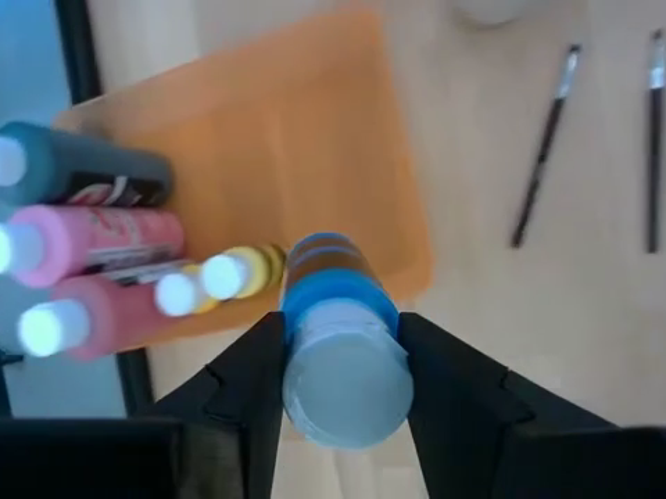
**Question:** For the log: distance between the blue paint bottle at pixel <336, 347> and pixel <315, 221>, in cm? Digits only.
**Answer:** 26.9

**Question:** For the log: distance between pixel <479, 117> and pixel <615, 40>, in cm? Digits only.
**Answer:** 9.3

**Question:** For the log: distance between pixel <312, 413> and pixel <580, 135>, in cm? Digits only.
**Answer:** 30.2

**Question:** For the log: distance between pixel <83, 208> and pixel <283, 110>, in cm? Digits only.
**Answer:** 16.7

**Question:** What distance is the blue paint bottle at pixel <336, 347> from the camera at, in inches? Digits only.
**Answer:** 3.6

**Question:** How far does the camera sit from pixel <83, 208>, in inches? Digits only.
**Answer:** 10.8

